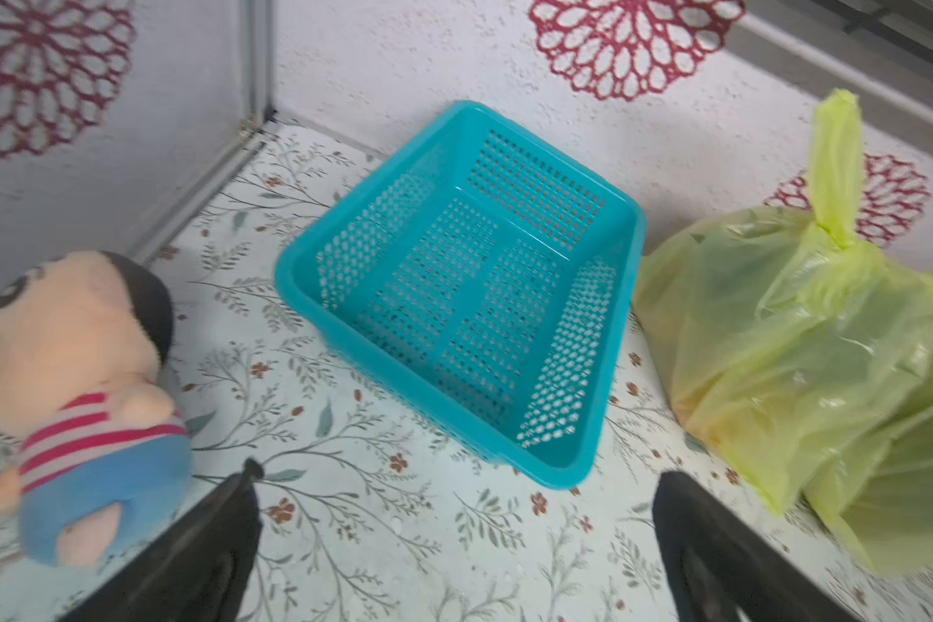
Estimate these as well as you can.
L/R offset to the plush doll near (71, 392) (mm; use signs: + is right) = -218
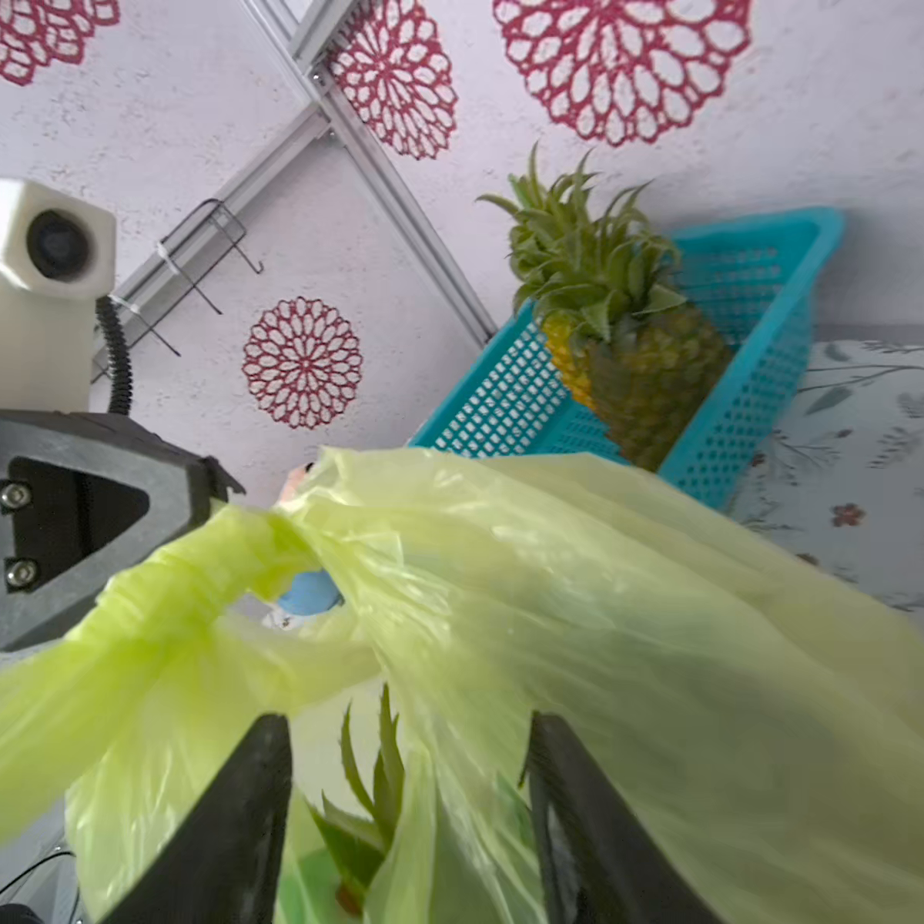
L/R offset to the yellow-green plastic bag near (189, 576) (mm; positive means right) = -49
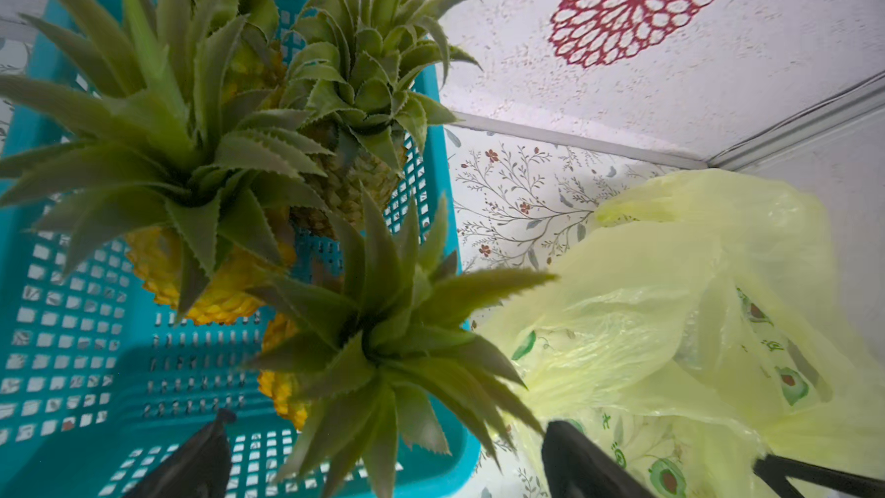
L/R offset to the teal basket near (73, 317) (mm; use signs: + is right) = -194
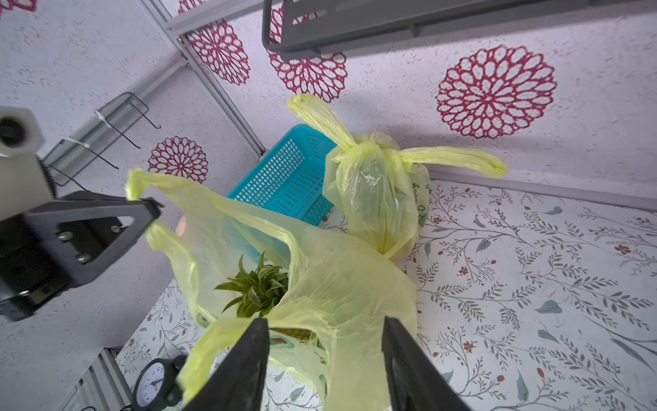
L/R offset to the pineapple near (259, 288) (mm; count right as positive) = -98
